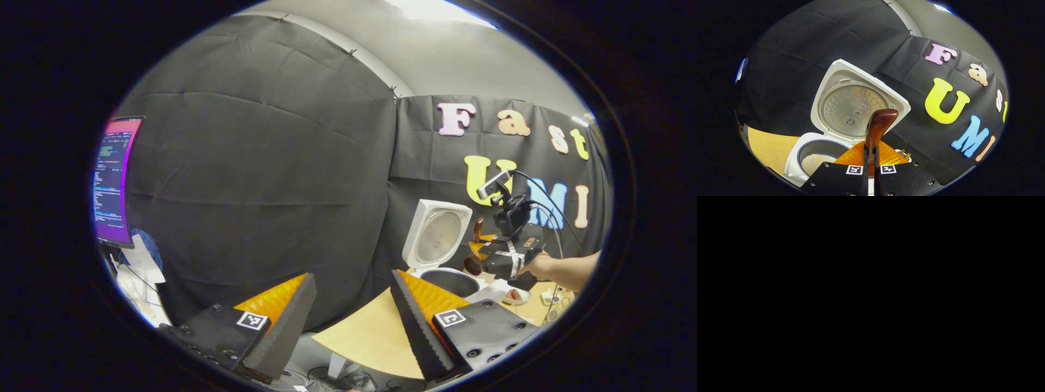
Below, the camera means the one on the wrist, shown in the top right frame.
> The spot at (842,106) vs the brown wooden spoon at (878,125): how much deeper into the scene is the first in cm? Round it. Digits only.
13
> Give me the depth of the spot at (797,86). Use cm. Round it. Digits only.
63
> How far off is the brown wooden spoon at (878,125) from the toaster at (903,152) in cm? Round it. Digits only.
36
